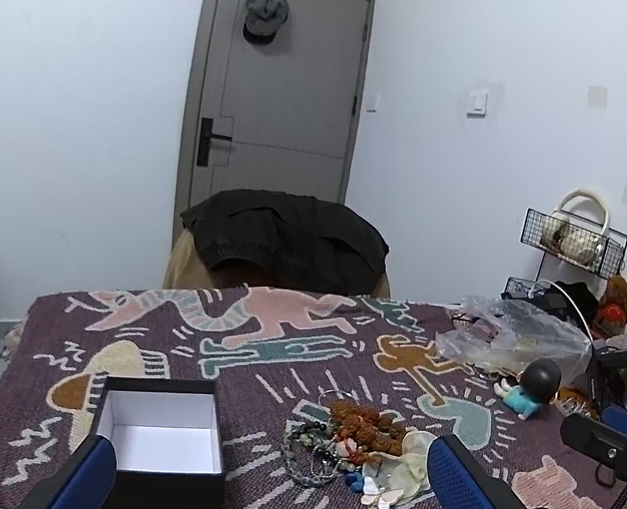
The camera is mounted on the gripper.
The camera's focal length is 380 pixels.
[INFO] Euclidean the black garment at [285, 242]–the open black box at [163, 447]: 601 millimetres.
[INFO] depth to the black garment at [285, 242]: 850 millimetres.
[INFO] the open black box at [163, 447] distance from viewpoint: 287 millimetres.
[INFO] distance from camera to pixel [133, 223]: 1633 millimetres.
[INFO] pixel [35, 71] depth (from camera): 1220 millimetres.
